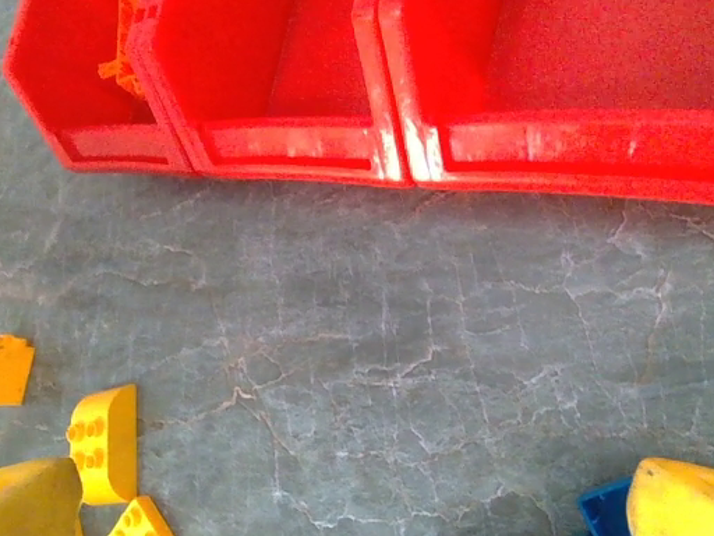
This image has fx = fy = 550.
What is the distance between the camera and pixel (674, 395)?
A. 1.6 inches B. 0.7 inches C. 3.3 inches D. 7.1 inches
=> D.
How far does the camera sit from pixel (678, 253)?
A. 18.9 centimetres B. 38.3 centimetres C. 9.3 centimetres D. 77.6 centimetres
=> A.
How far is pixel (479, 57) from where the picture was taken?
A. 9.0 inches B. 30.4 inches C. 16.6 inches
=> A.
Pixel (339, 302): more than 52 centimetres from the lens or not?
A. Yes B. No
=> B.
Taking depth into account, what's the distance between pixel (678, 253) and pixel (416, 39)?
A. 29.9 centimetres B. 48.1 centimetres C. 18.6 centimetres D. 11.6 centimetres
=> D.
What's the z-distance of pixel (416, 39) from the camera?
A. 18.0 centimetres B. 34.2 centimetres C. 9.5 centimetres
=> A.
